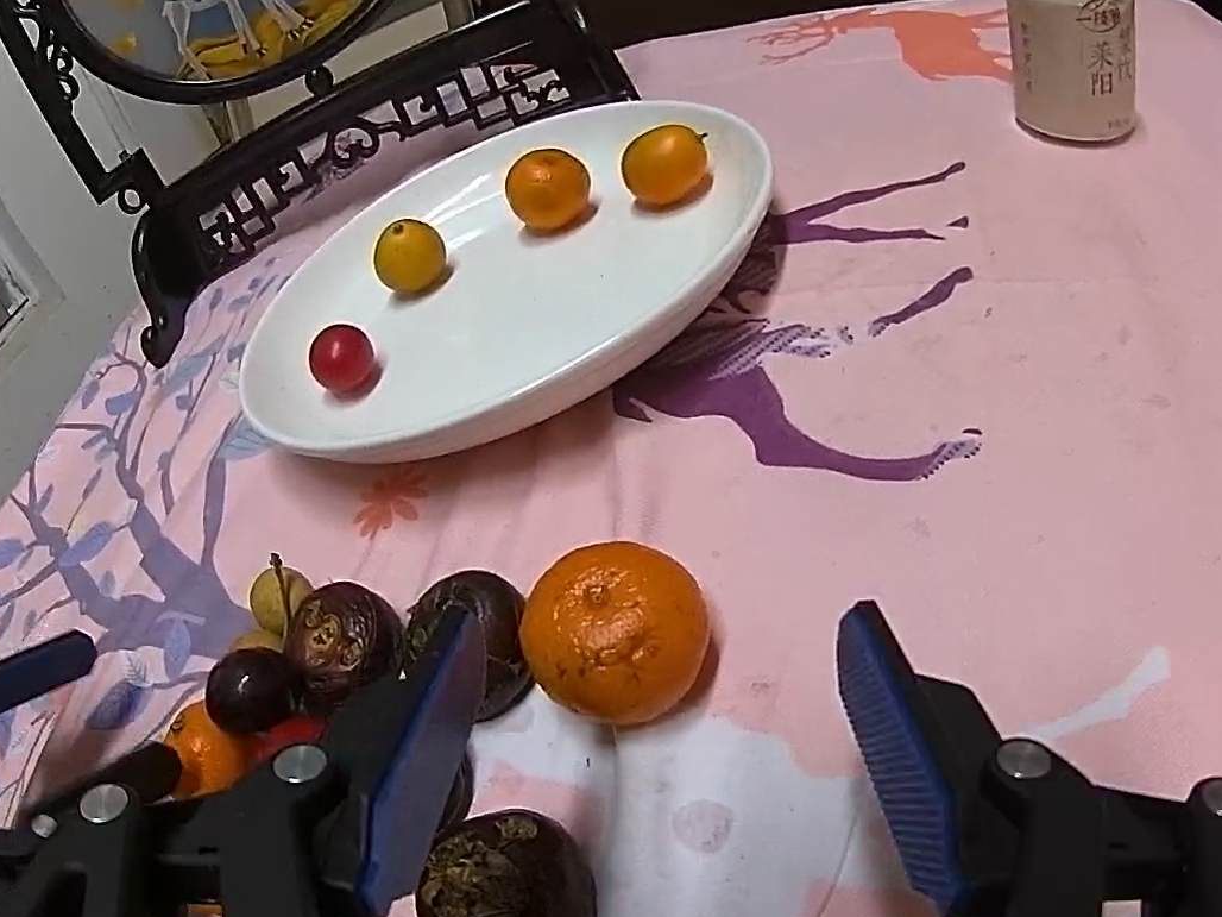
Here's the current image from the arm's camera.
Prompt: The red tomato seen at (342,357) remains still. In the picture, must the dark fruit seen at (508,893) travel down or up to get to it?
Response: up

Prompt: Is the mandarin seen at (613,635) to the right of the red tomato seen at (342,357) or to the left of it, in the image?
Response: right

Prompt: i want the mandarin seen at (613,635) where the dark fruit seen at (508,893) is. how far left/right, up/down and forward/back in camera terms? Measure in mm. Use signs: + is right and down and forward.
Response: -22, 52, -29

